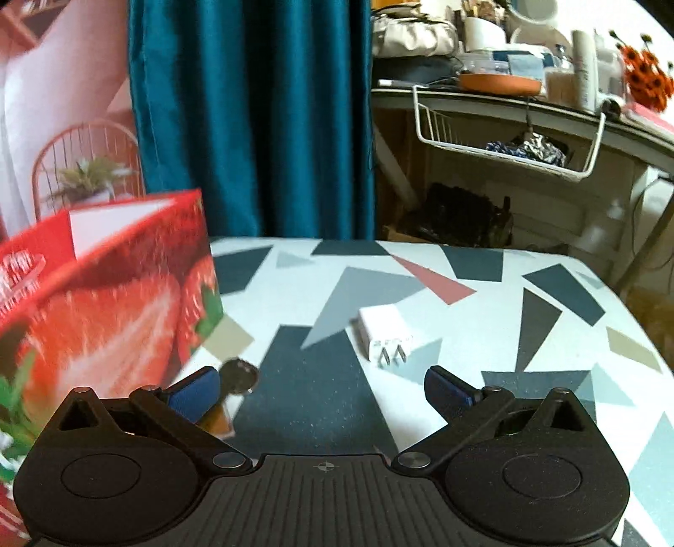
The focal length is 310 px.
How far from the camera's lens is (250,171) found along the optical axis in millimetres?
496

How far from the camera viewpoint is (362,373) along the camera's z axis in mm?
250

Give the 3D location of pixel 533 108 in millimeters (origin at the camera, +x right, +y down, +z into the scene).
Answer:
(361, -317, 378)

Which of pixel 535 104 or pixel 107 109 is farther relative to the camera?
pixel 107 109

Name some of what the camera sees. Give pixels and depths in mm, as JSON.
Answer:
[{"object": "patterned tabletop", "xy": [485, 336], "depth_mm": 276}, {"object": "white plug adapter", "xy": [384, 334], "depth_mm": 254}]

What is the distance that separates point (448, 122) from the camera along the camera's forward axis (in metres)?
0.57

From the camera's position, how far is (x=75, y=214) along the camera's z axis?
0.979ft

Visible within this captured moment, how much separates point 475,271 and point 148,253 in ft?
1.25

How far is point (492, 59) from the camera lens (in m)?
0.52

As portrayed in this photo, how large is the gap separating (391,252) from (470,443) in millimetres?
405

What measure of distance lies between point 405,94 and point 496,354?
54.5 cm

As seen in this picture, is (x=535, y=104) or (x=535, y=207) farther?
(x=535, y=207)

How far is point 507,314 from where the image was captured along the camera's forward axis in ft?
0.99

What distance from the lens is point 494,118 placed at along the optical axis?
488 millimetres

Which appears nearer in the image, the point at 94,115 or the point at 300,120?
the point at 300,120

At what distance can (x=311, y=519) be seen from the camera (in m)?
0.04

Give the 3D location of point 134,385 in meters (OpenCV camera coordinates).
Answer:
(-0.135, 0.066, 0.191)

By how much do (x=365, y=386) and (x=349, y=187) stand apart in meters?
0.49
